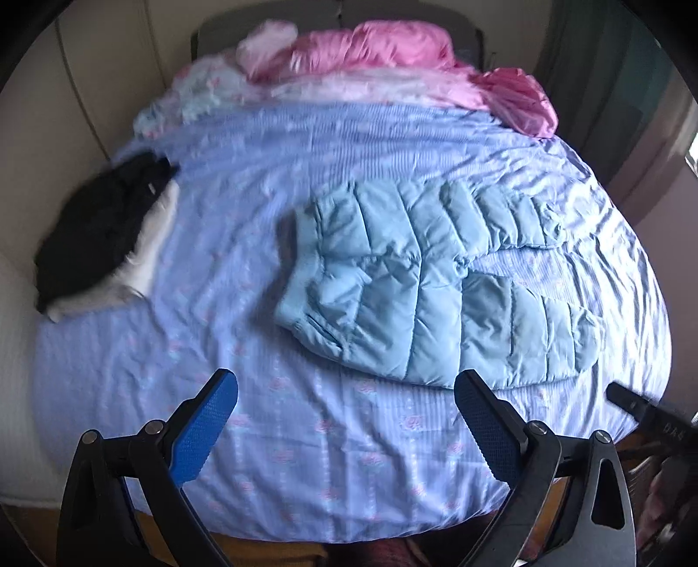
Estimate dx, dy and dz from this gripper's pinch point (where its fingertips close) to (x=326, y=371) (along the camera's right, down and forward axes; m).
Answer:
(-0.020, 0.051, 0.166)

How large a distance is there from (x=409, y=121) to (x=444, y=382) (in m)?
0.557

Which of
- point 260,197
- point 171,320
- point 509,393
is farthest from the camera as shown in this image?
point 260,197

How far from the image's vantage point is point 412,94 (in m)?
0.533

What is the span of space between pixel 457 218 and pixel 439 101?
451 mm

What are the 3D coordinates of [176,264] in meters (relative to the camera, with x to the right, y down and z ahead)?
(-0.261, -0.049, 0.354)

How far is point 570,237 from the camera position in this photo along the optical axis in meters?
0.401

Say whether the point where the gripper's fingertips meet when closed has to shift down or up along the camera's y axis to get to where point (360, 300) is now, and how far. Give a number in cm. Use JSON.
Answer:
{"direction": "up", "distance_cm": 3.0}

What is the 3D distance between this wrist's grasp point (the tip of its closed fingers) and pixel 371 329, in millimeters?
157

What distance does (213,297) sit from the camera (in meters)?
0.332

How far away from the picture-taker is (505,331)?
28.7 cm

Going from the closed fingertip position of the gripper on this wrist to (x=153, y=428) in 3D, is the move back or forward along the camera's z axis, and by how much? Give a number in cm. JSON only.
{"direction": "back", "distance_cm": 6.6}

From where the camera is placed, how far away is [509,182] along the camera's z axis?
0.456 meters

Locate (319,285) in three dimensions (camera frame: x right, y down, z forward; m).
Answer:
(-0.029, -0.012, 0.309)

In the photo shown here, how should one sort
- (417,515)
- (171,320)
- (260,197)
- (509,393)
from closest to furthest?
1. (417,515)
2. (509,393)
3. (171,320)
4. (260,197)

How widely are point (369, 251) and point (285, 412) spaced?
0.217 metres

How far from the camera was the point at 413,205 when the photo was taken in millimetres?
362

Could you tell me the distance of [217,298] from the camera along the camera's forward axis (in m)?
0.331

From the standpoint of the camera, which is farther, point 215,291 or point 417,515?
point 215,291

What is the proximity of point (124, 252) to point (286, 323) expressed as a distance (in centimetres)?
25.0

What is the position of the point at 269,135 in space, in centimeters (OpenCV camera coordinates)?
(-15.1, -32.2, 45.2)

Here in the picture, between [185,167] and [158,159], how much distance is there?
0.095 meters

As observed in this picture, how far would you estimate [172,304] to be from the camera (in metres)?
0.327

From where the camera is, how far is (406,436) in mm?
266

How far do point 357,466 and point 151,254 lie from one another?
0.416 m

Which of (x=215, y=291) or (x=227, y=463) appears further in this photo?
(x=215, y=291)

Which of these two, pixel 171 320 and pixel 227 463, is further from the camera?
pixel 171 320
